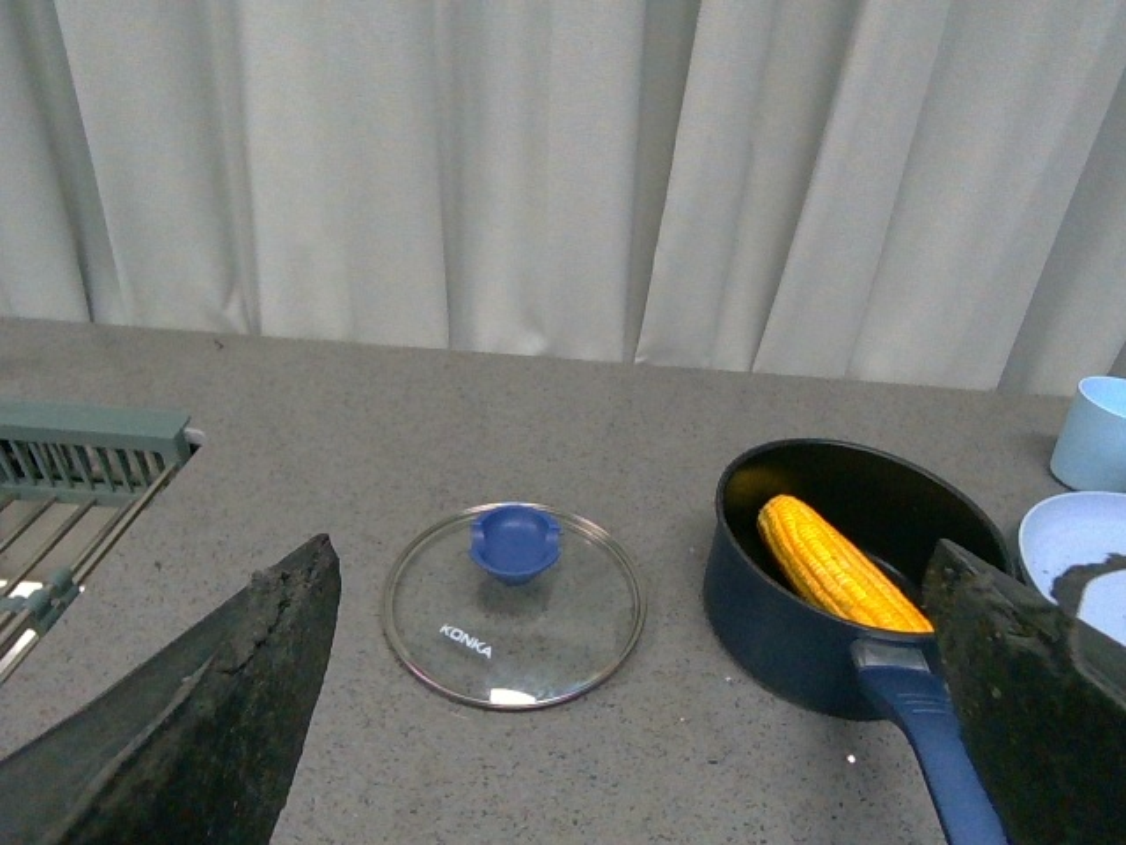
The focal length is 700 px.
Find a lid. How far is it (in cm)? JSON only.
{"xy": [516, 606], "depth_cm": 45.6}
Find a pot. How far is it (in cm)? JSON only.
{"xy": [792, 617], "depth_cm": 37.2}
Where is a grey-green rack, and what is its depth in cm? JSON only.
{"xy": [71, 476], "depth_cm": 62.8}
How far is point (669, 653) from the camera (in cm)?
43.5
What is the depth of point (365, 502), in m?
0.535
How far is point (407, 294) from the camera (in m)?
0.714
